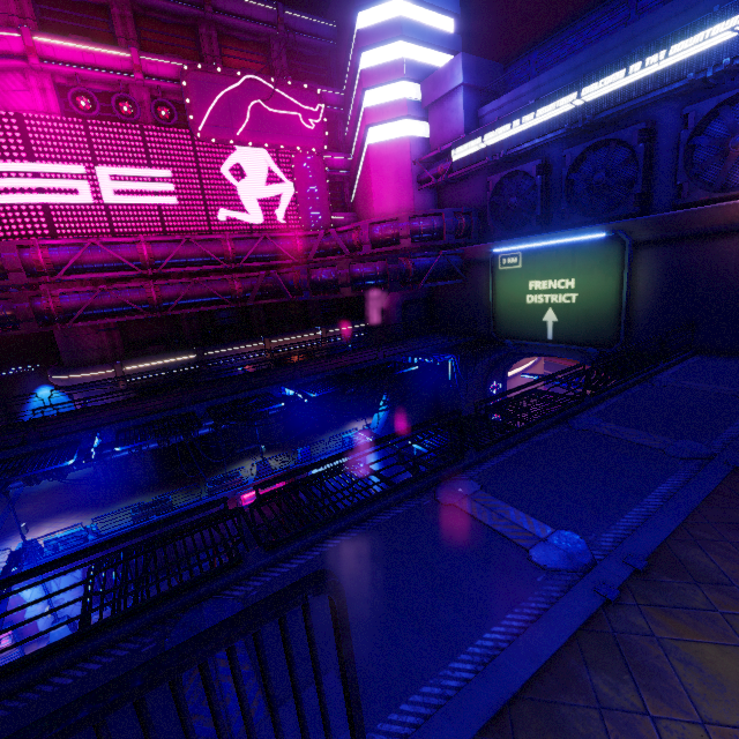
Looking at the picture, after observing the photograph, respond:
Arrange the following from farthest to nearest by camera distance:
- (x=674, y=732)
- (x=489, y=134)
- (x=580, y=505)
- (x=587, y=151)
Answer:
(x=489, y=134) > (x=587, y=151) > (x=580, y=505) > (x=674, y=732)

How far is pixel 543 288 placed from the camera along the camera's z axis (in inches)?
803

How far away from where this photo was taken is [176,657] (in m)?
1.72

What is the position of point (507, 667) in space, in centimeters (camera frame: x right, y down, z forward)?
(156, 336, 416)

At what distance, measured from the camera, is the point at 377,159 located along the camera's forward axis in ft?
95.4

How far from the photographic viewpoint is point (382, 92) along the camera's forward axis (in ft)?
92.6

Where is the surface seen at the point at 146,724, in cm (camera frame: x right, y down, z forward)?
(-102, 162, 169)

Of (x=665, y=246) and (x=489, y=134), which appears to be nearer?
(x=665, y=246)

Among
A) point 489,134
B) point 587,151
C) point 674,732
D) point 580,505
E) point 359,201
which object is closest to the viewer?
point 674,732

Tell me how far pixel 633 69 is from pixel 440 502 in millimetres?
20622

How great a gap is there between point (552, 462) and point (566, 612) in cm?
427

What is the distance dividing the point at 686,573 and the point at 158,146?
30565mm

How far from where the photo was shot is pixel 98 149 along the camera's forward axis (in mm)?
21828

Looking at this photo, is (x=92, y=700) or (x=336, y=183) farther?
(x=336, y=183)

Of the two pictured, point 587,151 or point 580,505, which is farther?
point 587,151

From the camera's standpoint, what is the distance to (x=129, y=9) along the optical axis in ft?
74.9

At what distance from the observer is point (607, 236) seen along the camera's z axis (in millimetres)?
17172

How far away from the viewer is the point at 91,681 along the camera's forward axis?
4660 millimetres

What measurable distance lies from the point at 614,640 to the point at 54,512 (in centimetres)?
3246

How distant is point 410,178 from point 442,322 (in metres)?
11.5

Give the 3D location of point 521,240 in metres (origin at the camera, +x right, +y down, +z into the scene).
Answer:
(8.70, -7.38, 21.17)

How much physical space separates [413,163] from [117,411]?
85.5ft

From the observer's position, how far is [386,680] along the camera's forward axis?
14.1ft
